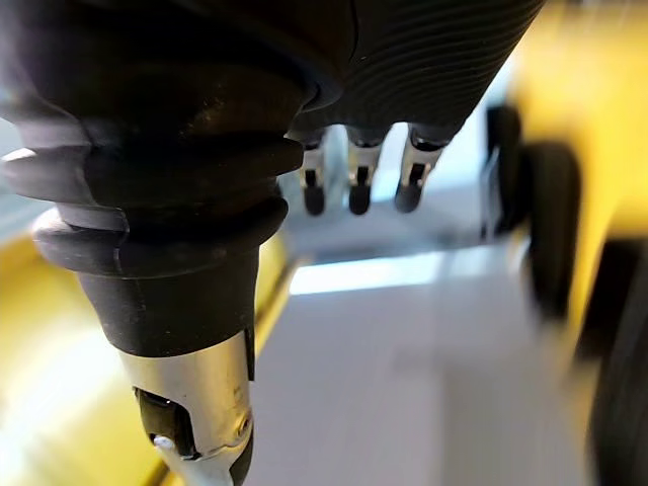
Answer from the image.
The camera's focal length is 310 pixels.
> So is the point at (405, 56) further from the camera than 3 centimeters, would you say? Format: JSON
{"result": true}
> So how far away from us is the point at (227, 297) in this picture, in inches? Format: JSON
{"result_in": 3}
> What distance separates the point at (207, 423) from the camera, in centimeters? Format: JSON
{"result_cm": 9}
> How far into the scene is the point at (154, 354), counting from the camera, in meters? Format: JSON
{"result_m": 0.07}
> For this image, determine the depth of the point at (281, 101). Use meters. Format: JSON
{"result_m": 0.06}
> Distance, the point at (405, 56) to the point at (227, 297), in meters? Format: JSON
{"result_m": 0.07}
